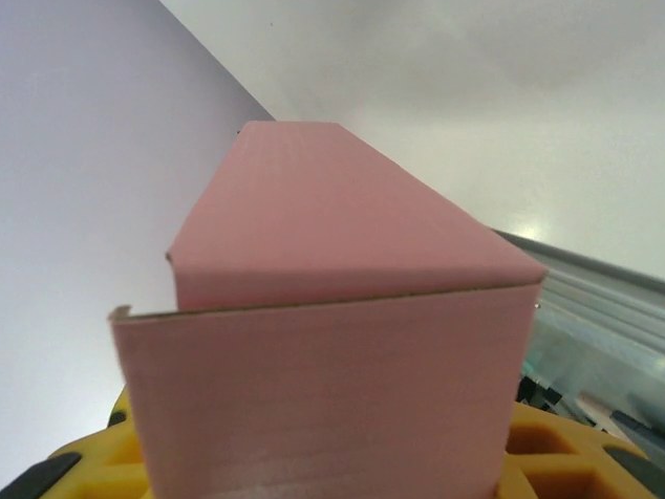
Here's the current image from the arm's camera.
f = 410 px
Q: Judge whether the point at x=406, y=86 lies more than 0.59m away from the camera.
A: no
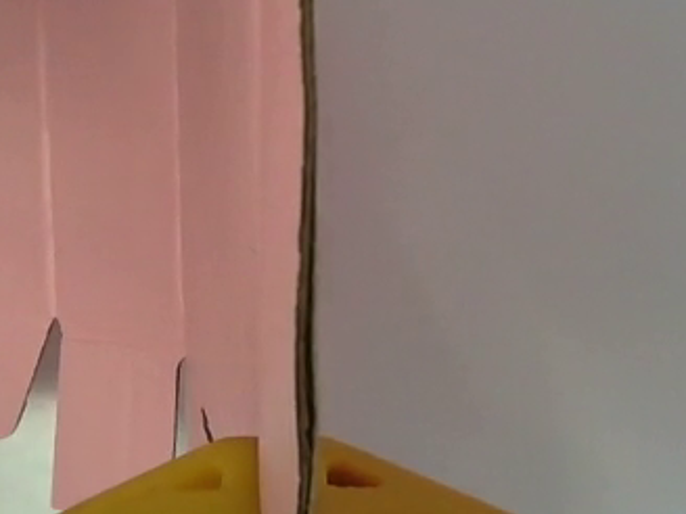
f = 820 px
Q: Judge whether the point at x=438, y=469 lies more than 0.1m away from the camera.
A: yes
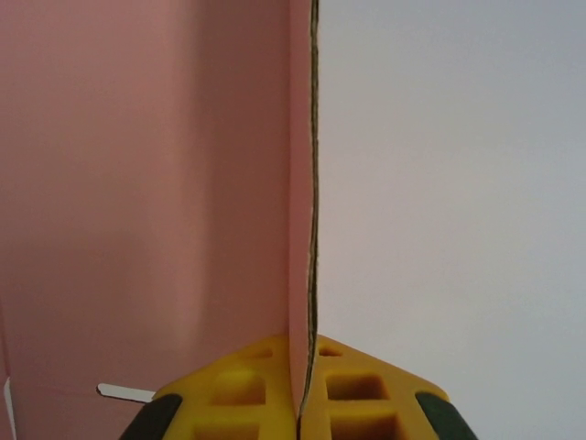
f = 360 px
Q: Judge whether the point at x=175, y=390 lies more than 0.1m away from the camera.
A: no
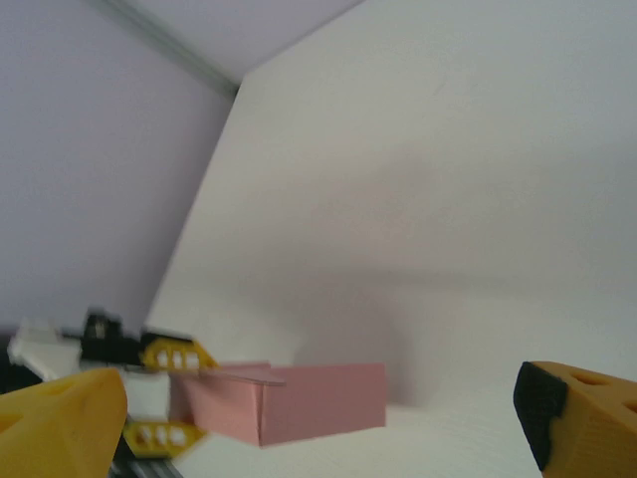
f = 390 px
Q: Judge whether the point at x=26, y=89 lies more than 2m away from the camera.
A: no
